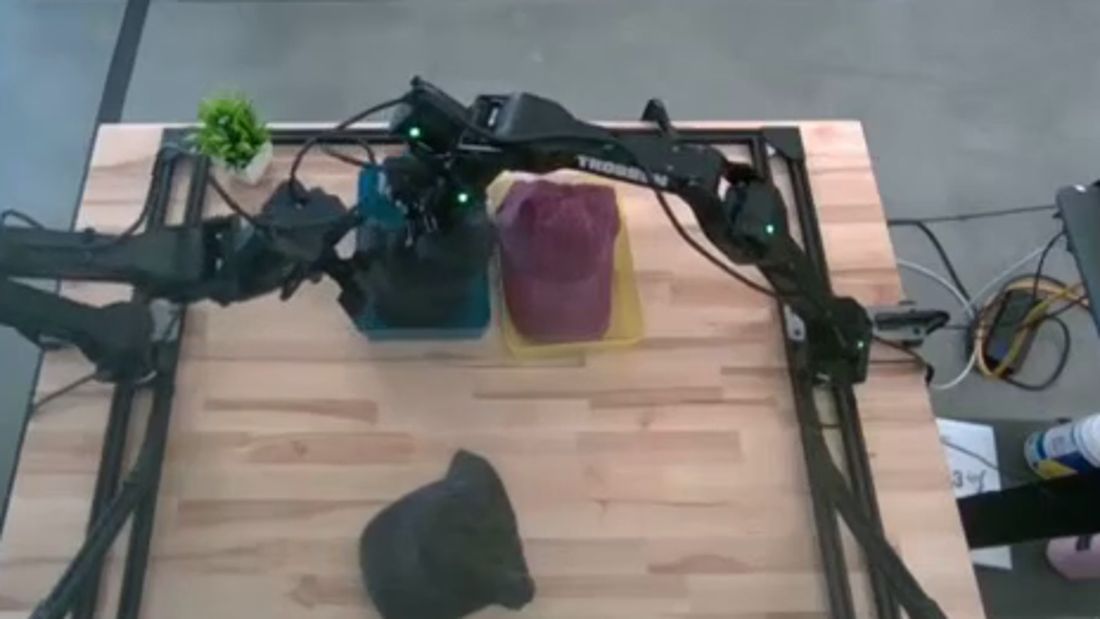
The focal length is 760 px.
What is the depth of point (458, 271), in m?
0.844
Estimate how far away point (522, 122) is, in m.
0.756
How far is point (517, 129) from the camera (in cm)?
75.2
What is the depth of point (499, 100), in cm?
80.9
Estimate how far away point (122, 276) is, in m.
0.743
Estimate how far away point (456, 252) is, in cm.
83.2
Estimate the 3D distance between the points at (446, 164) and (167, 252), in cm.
30.9
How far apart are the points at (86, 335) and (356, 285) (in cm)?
31.8
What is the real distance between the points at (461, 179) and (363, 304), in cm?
17.8
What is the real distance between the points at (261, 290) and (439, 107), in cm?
27.3
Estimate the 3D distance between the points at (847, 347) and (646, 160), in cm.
37.4
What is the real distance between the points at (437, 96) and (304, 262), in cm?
23.6
